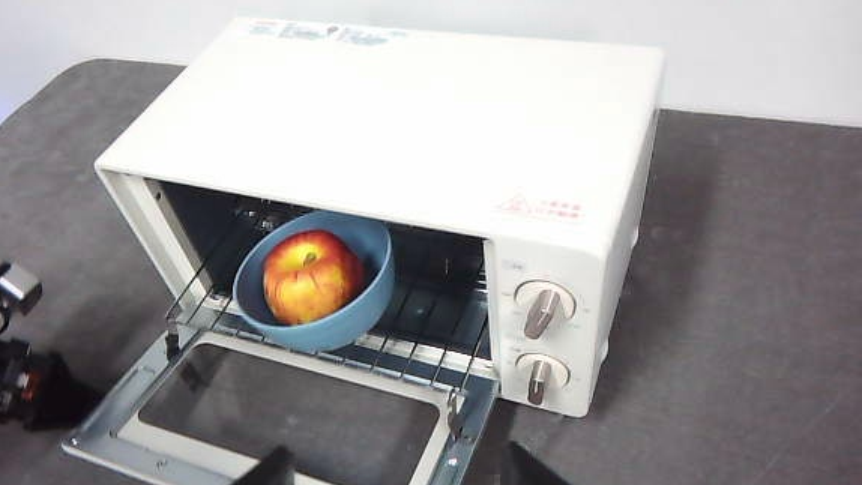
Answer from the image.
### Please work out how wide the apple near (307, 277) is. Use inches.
Roughly 2.7 in.

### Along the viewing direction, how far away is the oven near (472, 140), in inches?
Roughly 17.2 in.

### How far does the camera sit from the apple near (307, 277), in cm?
Roughly 46.0 cm.

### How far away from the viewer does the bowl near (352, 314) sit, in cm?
Roughly 44.2 cm.

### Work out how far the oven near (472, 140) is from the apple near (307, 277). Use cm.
Roughly 14.2 cm.

